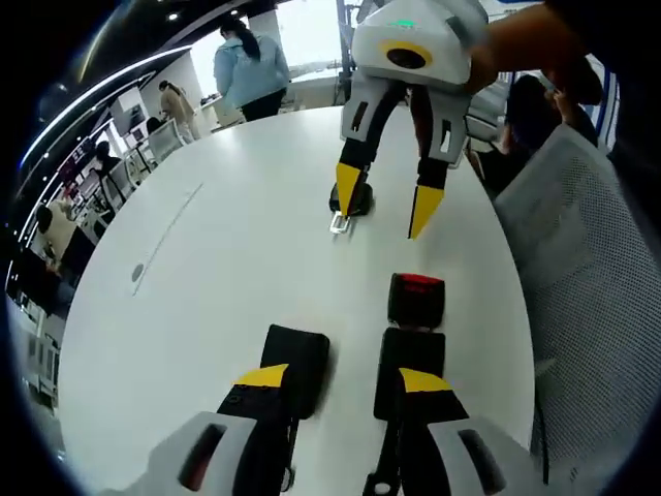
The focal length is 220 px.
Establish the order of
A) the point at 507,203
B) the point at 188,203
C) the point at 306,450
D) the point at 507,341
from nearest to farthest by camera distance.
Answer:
the point at 306,450 < the point at 507,341 < the point at 507,203 < the point at 188,203

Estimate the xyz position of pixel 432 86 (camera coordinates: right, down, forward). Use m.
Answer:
(0.070, -0.135, 0.116)

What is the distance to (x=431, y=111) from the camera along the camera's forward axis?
0.446ft

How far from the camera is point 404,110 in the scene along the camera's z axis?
53.2 cm

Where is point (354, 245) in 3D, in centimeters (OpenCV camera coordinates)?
(1.6, -2.1, 25.2)

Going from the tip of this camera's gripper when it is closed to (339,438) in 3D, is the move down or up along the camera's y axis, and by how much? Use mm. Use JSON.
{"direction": "down", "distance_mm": 89}

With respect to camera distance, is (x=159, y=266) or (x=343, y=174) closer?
(x=343, y=174)

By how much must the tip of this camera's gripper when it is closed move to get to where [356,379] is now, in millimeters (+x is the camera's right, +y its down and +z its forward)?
(11, 42, 55)

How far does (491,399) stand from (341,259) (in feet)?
0.711

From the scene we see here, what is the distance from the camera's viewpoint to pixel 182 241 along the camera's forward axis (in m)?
0.297

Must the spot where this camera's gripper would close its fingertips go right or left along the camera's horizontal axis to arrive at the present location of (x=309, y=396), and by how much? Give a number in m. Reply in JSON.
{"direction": "left", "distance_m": 0.029}

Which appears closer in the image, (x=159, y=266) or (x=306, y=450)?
(x=306, y=450)

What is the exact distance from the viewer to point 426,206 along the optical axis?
164 mm

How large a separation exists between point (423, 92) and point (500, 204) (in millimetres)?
242

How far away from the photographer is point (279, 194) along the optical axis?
1.064ft

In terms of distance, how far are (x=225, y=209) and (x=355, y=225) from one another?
223 mm

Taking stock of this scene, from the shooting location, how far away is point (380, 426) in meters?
0.145

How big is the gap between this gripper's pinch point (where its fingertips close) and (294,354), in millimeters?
58

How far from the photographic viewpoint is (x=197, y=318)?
21.6 cm

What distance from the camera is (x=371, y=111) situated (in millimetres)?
149

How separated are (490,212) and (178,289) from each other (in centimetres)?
45.9

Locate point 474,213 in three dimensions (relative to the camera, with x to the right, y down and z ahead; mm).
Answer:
(190, -71, 265)

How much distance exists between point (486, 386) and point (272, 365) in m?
0.194

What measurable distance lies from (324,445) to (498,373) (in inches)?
6.80

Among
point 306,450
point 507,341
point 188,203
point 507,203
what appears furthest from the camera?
point 188,203

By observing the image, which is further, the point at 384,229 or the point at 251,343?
the point at 384,229

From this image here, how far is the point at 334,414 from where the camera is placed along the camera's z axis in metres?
0.155
